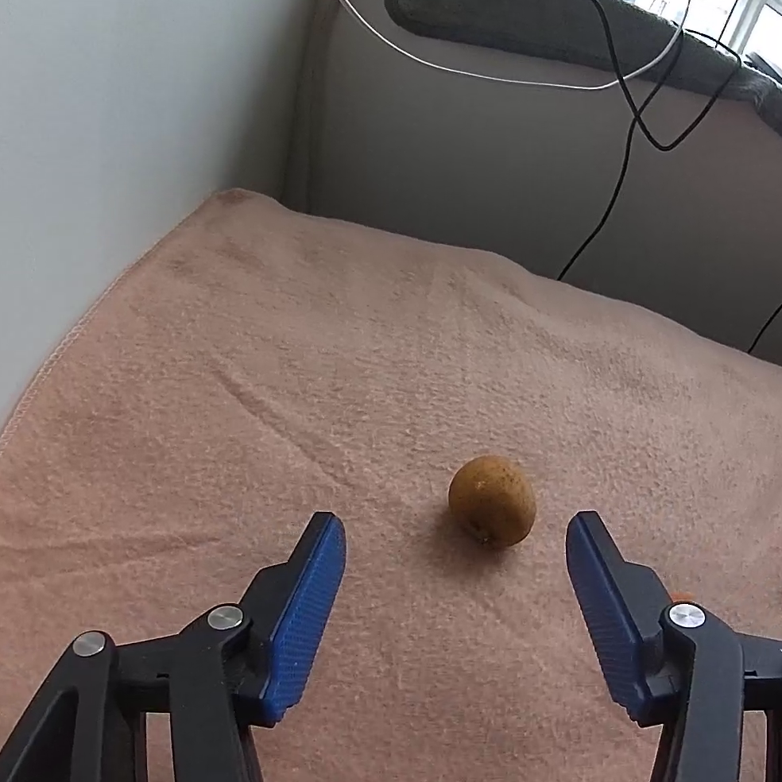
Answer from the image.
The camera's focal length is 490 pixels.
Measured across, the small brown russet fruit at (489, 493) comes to 3.0 cm.
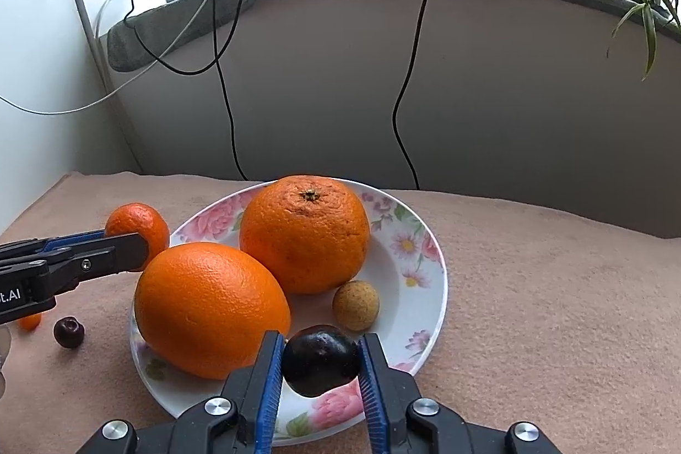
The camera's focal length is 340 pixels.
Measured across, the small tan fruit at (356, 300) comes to 2.4 cm.
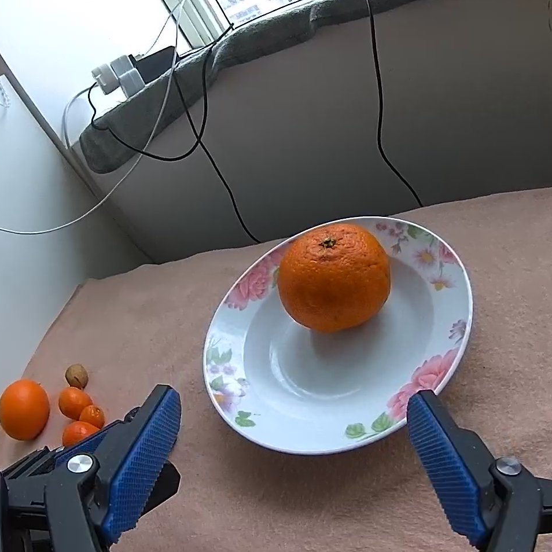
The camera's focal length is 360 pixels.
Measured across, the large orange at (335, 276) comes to 7.1 cm.
